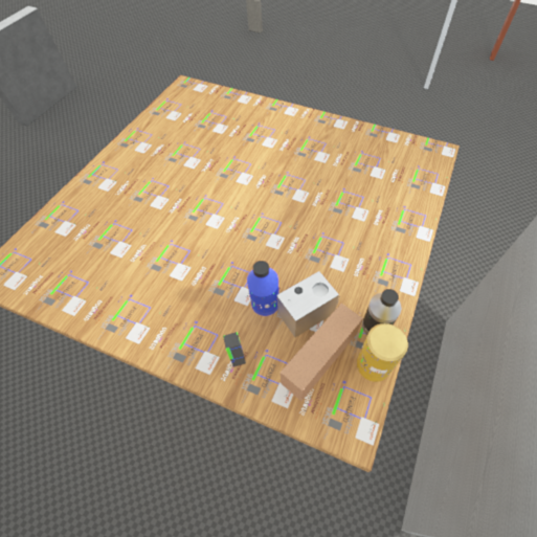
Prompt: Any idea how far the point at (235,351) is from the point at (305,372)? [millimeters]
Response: Approximately 127 mm

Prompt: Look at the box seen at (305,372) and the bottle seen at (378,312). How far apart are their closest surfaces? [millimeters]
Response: Approximately 15 mm

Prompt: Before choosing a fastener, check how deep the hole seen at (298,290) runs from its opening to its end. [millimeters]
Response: Approximately 22 mm

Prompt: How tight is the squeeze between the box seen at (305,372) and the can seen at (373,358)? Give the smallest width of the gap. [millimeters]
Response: Approximately 29 mm

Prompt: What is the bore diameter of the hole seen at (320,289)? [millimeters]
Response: Approximately 32 mm

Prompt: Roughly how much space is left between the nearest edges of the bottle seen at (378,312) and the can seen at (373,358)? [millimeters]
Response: Approximately 22 mm

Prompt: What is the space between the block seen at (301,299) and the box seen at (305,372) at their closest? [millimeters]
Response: Approximately 14 mm

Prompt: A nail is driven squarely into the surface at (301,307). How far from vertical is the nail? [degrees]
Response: Approximately 0°

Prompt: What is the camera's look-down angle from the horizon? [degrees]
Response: Approximately 56°

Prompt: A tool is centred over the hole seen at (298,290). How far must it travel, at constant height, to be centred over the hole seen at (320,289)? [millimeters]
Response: Approximately 42 mm

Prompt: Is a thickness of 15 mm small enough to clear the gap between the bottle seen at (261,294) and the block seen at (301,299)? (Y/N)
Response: N

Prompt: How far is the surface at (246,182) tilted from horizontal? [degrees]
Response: Approximately 0°

